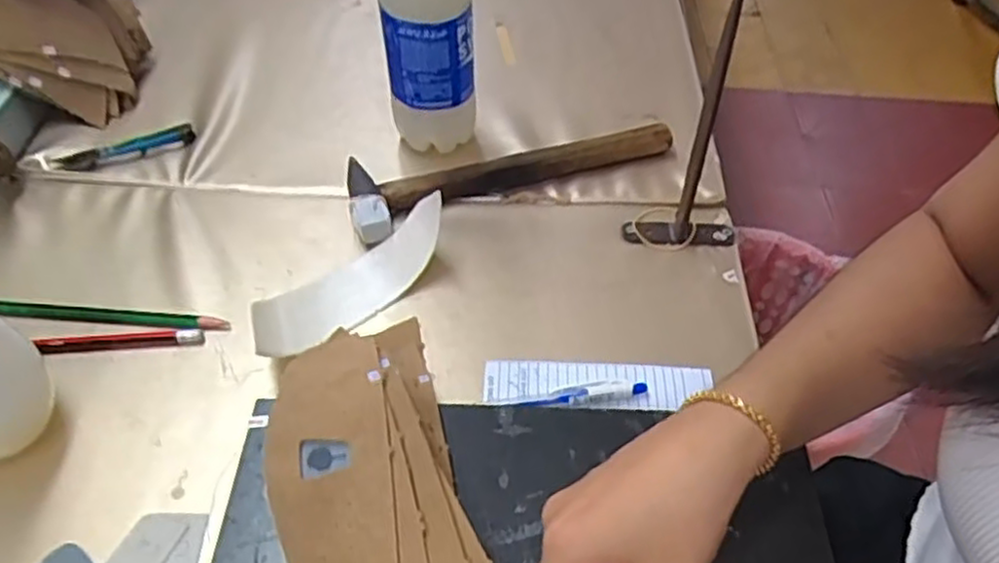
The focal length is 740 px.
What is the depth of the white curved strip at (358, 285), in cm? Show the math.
Edge pixels: (255, 346), (440, 232)
Actual span across the view ≈ 13.7 cm
Span in pixels = √((440 - 255)² + (346 - 232)²) = 217 px
Depth = focal length · actual span / span in pixels = 740 · 13.7 / 217 = 46.7 cm
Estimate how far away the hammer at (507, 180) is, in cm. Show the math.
Edge pixels: (346, 186), (672, 148)
Actual span across the view ≈ 24.9 cm
Span in pixels = √((672 - 346)² + (186 - 148)²) = 328 px
Depth = focal length · actual span / span in pixels = 740 · 24.9 / 328 = 56.2 cm
